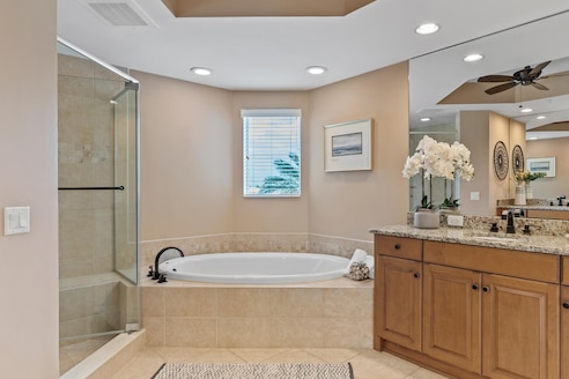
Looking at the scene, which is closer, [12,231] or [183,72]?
[12,231]

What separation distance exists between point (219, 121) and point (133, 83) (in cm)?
110

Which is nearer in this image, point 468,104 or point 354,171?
point 468,104

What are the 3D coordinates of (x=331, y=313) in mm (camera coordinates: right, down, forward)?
(355, 921, 2536)

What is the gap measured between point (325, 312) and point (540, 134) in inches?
77.1

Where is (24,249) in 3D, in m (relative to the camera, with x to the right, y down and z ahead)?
(-1.15, 0.27, 1.66)

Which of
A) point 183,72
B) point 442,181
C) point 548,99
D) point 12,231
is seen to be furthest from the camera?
point 183,72

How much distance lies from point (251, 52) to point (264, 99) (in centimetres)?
110

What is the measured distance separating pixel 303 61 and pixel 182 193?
1.78 m

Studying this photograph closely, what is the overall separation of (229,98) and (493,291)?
10.4 feet

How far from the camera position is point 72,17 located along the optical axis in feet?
7.74

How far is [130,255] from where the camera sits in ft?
9.36

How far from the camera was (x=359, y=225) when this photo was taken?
333cm

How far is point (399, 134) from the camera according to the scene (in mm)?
2985

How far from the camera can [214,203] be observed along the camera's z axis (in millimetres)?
3813

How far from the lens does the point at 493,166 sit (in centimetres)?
239

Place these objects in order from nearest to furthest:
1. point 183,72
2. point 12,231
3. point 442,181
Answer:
point 12,231 → point 442,181 → point 183,72

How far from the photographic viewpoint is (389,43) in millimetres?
2532

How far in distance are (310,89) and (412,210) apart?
1761mm

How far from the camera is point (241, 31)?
7.93 ft

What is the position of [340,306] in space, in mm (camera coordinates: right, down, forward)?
(424, 870, 2531)

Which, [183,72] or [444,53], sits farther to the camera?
[183,72]

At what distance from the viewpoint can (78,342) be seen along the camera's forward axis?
2627mm
